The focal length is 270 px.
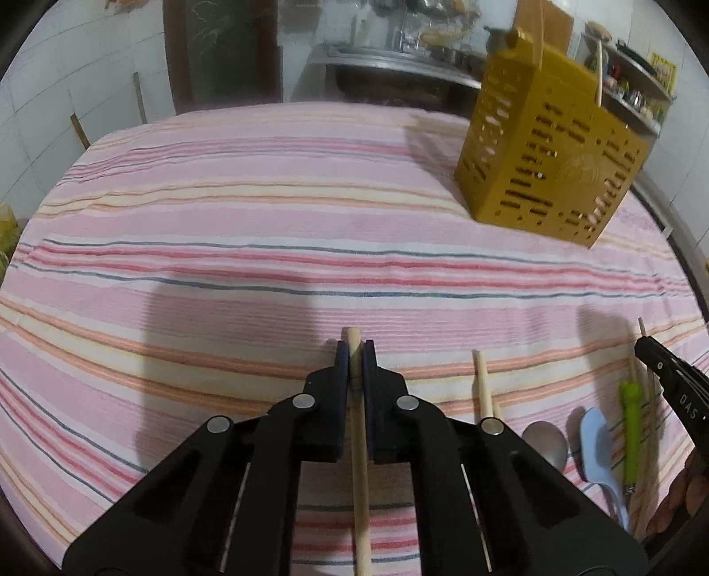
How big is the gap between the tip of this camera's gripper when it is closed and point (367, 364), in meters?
0.03

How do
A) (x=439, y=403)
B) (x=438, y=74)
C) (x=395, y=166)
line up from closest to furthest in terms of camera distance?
(x=439, y=403) → (x=395, y=166) → (x=438, y=74)

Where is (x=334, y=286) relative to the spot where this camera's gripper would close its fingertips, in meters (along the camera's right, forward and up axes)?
(-0.011, 0.016, 0.032)

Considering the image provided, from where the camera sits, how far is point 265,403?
108 millimetres

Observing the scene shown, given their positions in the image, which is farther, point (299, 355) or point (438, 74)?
point (438, 74)

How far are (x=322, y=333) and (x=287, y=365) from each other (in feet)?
0.08

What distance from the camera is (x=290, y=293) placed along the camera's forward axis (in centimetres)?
14.1

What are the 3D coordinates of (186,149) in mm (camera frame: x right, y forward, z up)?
(-175, 220, 137)

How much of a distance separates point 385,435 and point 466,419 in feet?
0.23

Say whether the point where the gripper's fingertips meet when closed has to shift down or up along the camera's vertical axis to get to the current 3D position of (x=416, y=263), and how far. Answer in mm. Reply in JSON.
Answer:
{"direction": "up", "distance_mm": 46}

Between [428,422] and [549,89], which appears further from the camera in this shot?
[549,89]

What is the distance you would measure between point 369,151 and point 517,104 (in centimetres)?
14.2

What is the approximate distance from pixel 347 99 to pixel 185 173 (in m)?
0.91

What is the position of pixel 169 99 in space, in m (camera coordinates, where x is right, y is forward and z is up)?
(-1.061, 1.033, 1.051)

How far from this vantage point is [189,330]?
0.398 feet

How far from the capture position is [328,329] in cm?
13.2

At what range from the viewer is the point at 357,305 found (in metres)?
0.14

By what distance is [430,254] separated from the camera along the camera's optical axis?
16.7cm

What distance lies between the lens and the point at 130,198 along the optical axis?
17.4 cm

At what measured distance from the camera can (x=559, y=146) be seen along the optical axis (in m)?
0.13

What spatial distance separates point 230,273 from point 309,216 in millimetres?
64

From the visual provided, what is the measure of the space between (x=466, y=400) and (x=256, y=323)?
110 mm

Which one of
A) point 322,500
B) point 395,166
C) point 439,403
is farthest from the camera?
point 395,166

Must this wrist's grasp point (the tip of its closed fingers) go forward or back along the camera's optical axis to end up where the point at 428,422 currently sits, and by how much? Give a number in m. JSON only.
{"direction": "back", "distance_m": 0.067}

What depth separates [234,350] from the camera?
12.0cm

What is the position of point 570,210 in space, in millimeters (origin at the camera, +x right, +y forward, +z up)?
(183, 174, 61)

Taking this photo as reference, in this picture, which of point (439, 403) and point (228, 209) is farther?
point (228, 209)
